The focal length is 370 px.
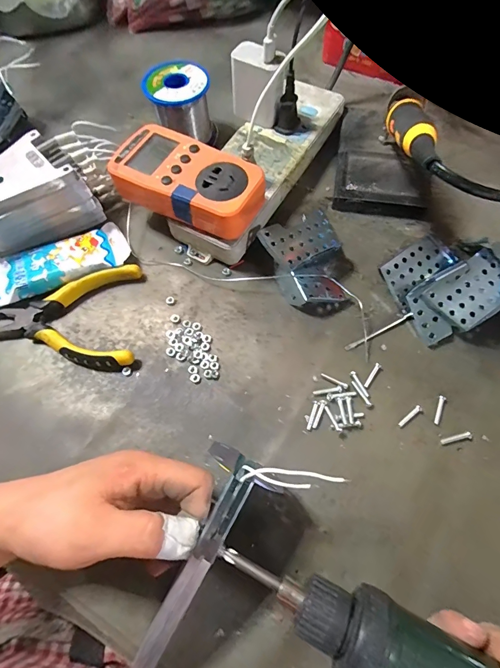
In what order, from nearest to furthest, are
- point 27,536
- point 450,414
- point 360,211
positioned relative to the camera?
point 27,536
point 450,414
point 360,211

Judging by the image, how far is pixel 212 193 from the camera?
11.55 inches

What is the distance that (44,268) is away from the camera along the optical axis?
0.328 metres

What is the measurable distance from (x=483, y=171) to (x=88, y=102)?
0.464m

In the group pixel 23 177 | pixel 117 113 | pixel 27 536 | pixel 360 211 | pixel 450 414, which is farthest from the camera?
pixel 117 113

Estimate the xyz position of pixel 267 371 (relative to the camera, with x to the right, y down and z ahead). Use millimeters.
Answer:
(14, 31, 301)

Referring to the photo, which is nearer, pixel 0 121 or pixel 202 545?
pixel 202 545

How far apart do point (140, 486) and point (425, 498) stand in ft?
0.637

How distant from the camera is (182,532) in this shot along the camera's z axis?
18.9cm

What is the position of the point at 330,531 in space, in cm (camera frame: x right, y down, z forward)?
(5.5, 13.4, 25.1)

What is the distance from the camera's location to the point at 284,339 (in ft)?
1.016

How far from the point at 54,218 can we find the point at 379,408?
0.325m

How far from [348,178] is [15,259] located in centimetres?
32.2

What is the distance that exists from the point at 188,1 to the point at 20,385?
1.688 feet

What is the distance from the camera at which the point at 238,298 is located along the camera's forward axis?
0.329 meters

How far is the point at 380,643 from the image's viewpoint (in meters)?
0.161

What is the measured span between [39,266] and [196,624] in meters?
0.304

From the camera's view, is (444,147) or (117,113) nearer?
(444,147)

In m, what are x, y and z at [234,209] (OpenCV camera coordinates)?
(-0.012, -0.097, 0.292)

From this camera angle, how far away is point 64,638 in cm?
27.4

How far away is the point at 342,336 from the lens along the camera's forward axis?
0.311m

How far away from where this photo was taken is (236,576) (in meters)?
0.247

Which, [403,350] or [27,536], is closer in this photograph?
[27,536]
